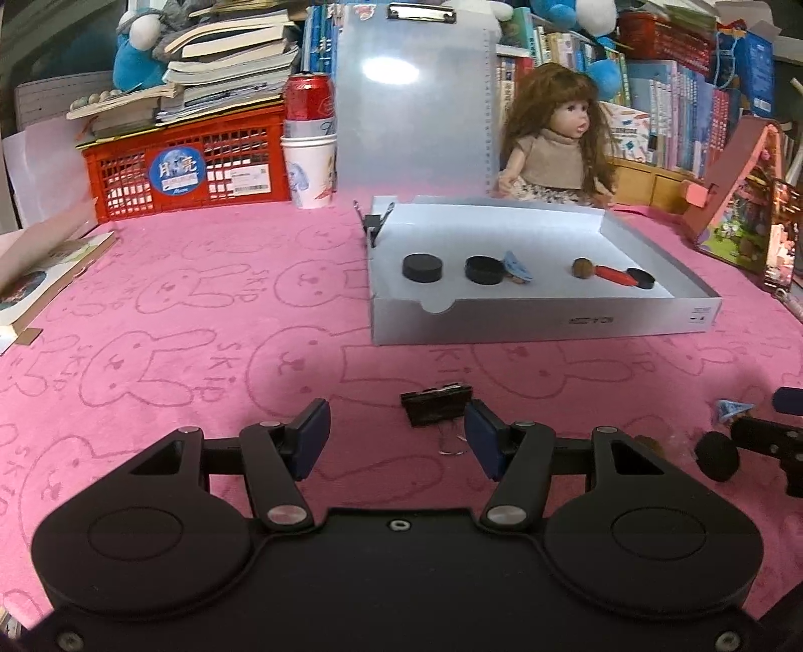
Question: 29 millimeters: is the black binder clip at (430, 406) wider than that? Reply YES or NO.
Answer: NO

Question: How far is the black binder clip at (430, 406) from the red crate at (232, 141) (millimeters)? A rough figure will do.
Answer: Roughly 486 millimeters

